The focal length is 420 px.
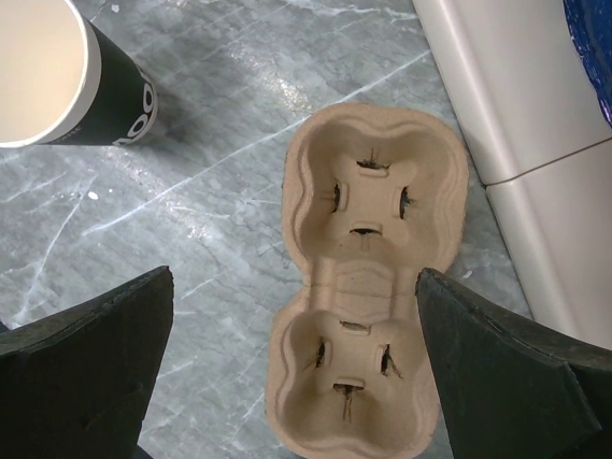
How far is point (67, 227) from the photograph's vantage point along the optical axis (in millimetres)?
335

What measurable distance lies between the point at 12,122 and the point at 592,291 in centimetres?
36.0

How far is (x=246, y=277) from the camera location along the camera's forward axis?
12.77 inches

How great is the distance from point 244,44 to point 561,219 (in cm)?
25.1

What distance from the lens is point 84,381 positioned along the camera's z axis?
9.2 centimetres

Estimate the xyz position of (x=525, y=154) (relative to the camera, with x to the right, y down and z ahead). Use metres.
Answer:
(0.141, -0.048, 0.269)

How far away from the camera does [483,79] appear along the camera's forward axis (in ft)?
0.87

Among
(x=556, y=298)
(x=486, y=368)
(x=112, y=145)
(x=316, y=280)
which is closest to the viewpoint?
(x=486, y=368)

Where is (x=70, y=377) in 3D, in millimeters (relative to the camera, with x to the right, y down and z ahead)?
(-48, 30, 86)

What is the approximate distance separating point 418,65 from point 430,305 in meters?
0.22

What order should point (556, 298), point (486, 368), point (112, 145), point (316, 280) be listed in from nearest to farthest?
point (486, 368) < point (316, 280) < point (556, 298) < point (112, 145)

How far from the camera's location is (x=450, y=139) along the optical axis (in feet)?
0.77

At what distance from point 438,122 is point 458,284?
0.14 meters

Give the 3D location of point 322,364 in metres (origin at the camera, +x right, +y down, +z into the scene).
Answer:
(0.011, 0.094, 0.294)

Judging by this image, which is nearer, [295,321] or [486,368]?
[486,368]

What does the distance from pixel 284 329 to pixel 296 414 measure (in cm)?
6.0

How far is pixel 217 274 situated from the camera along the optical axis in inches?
12.85

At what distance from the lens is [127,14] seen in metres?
0.32

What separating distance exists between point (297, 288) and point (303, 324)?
0.06m

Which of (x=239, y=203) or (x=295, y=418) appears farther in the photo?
(x=239, y=203)

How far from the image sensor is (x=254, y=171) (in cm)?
31.6

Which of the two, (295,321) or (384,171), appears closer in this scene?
(295,321)

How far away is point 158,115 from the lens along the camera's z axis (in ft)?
1.05
